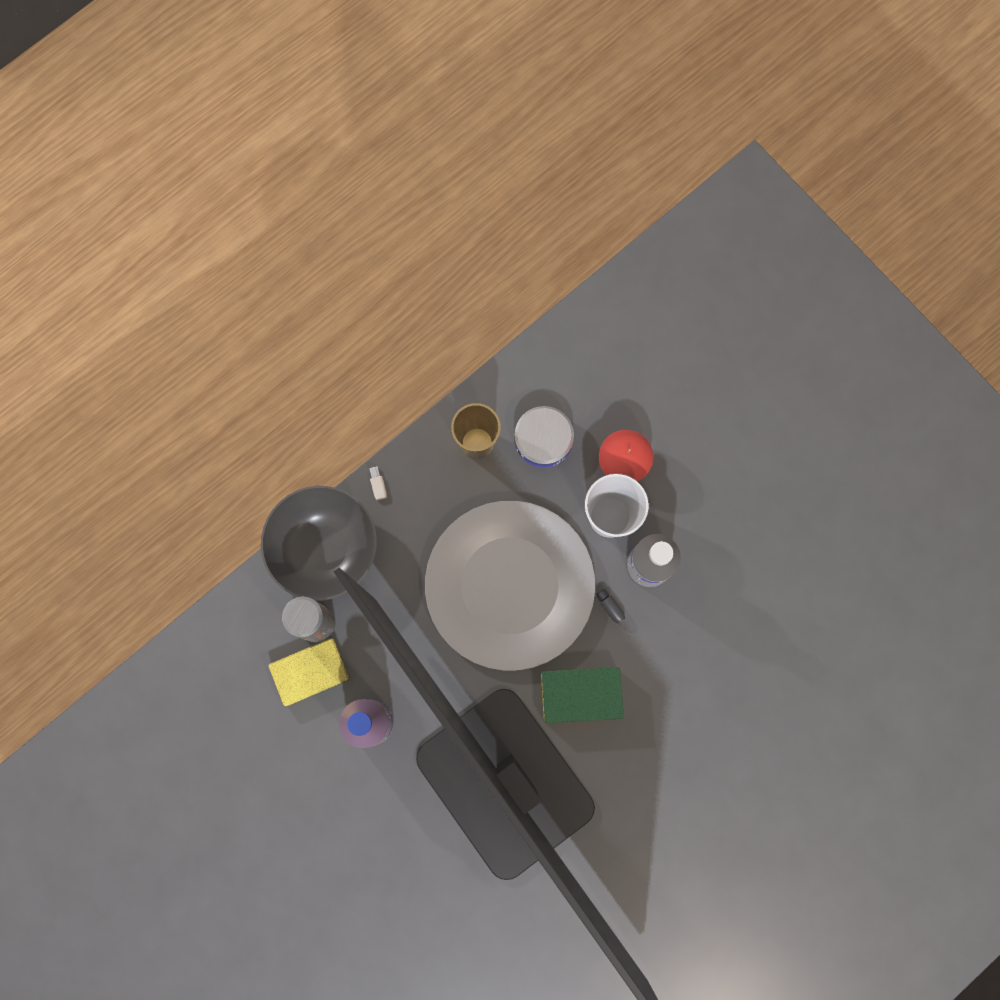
**Question:** Report the point-to-point distance between the plate at (509, 585) and the cup at (476, 429).
Options: 0.12 m | 0.23 m
**Answer:** 0.23 m

**Question:** Looking at this photo, what's the depth of the bottle at (653, 561)?
Options: 0.84 m | 1.56 m
**Answer:** 1.56 m

**Question:** what depth is the plate at (509, 585) at
Options: 1.69 m | 1.12 m
**Answer:** 1.69 m

**Question:** What's the additional depth of the point at (203, 38) compared with the can at (308, 619)?
Options: 0.80 m | 1.28 m | 0.50 m
**Answer:** 1.28 m

**Question:** dist the bottle at (653, 561) to the can at (308, 619)?
Options: 0.46 m | 0.32 m
**Answer:** 0.46 m

**Question:** In this picture, how far from the camera is the point at (433, 789)?
Options: 0.96 m | 1.64 m
**Answer:** 1.64 m

**Question:** Can you tell if the point at (198, 237) is closer to the camera than the cup at (476, 429)?
Options: Yes | No
**Answer:** No

**Question:** Which is farther away in this picture, the point at (601, 796) or the point at (88, 282)?
Options: the point at (601, 796) | the point at (88, 282)
**Answer:** the point at (88, 282)

